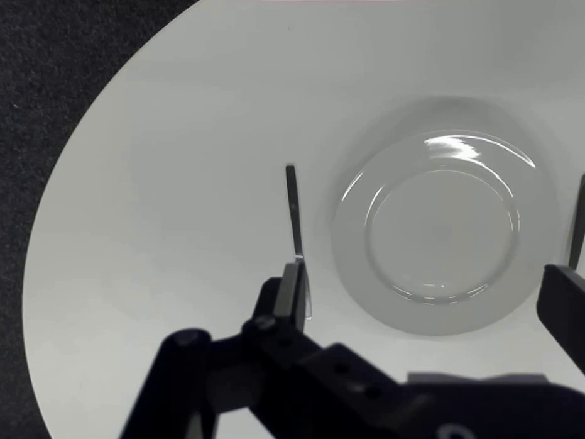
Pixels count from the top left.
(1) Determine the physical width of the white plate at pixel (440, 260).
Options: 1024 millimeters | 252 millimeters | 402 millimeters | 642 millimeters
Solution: 252 millimeters
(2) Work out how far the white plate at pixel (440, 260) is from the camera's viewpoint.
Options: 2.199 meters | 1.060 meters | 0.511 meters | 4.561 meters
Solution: 0.511 meters
